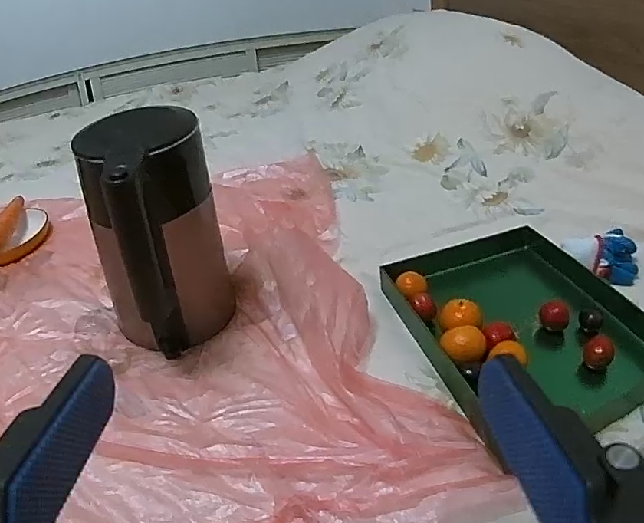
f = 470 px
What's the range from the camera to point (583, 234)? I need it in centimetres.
59.6cm
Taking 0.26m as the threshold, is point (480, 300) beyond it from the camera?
yep
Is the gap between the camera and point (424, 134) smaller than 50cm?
nope
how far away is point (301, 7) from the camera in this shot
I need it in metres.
2.065m
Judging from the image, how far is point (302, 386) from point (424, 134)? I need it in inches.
25.2in
